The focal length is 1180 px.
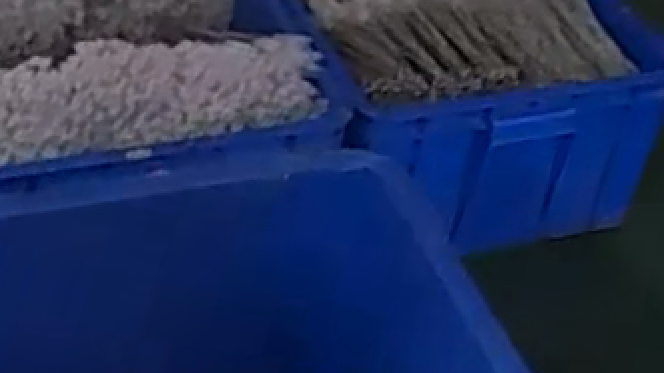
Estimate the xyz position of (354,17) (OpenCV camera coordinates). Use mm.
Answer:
(26, -204, 1410)

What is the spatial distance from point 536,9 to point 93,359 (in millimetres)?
872

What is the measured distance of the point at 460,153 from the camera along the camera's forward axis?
1.287 meters

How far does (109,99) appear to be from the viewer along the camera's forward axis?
3.809 ft

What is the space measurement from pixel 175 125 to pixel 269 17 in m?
0.305

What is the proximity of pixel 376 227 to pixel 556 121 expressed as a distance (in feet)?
1.997

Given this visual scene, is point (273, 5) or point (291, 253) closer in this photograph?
point (291, 253)

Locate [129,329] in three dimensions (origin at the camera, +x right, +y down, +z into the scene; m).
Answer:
(-0.126, 0.089, 0.736)

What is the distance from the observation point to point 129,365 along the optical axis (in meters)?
0.758

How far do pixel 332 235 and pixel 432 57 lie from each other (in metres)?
0.691

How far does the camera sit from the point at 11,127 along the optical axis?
1.130m

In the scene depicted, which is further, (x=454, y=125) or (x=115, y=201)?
(x=454, y=125)

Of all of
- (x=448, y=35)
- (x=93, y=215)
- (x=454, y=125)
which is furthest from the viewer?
(x=448, y=35)

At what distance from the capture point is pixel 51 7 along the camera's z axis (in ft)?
4.465

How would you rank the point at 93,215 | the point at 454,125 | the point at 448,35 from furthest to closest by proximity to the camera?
the point at 448,35 > the point at 454,125 > the point at 93,215

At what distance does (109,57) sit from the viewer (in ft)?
3.782

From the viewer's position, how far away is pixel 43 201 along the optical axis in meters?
0.711

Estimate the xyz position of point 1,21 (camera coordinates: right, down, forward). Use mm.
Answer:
(-384, -192, 1366)

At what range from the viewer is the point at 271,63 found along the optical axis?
48.49 inches

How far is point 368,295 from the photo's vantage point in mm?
710

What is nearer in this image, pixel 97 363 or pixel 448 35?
pixel 97 363

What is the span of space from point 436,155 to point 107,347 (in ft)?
2.010

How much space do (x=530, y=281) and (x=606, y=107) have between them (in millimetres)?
464
